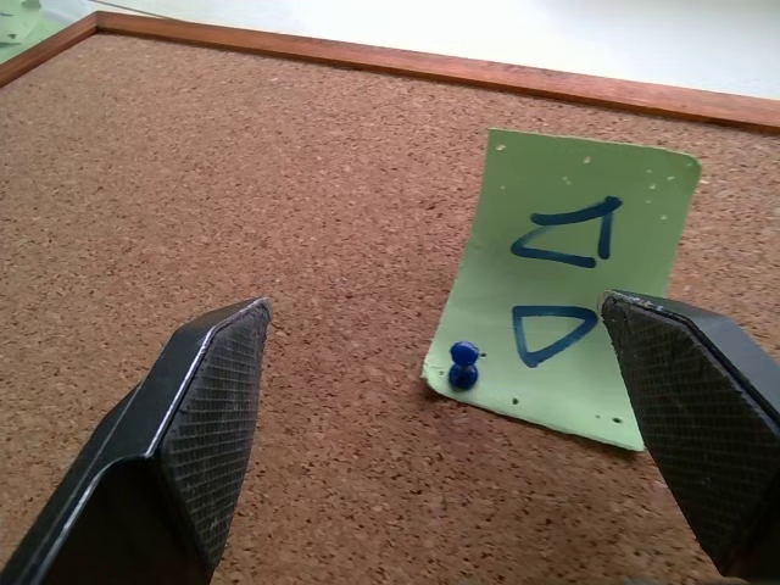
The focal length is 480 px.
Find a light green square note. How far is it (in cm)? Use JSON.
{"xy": [566, 280], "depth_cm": 13.2}
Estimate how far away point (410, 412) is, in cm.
11.5
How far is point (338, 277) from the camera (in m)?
0.144
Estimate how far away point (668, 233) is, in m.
0.122
